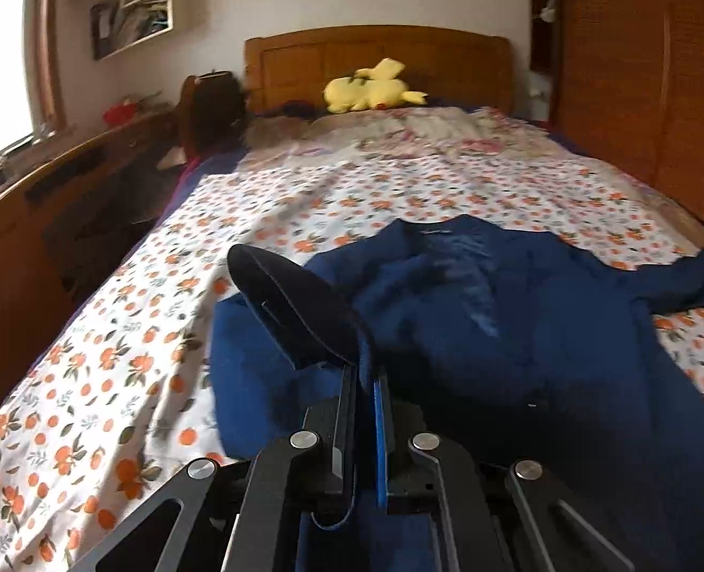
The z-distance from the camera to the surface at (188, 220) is 71 cm.
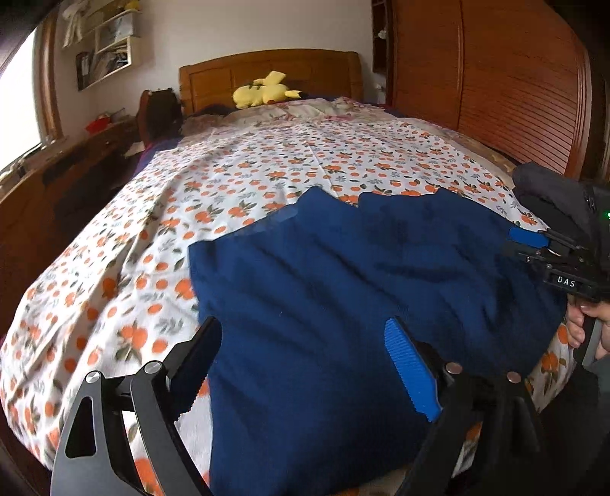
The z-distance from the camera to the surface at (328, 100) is 144 cm.
